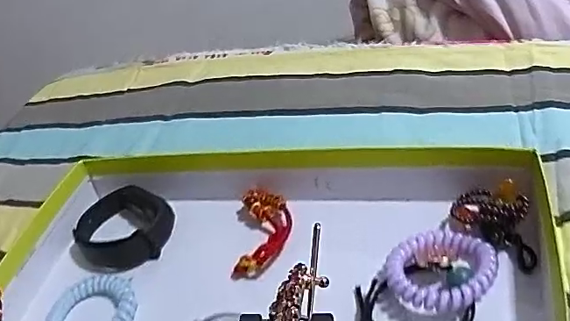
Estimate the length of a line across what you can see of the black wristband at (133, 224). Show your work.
Physical size ≈ 5.8 cm
Edges: (85, 256), (168, 202)
Apparent size = √((168 − 85)² + (256 − 202)²) = 99 px
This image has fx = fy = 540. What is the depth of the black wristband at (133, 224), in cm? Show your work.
Distance from the camera = focal length × physical size / apparent size = 540 × 5.8 / 99 = 31.6 cm
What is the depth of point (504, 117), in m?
0.33
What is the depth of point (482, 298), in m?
0.23
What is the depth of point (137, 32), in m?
1.31
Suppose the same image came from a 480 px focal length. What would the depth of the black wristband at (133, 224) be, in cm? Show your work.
Distance from the camera = focal length × physical size / apparent size = 480 × 5.8 / 99 = 28.1 cm
